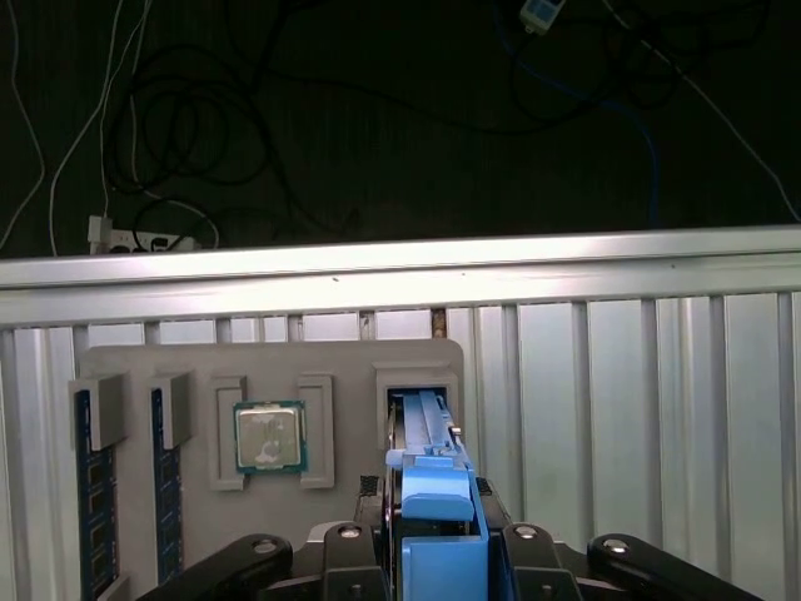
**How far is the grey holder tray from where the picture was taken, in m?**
0.268 m

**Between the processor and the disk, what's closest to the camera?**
the disk

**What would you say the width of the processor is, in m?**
0.035 m

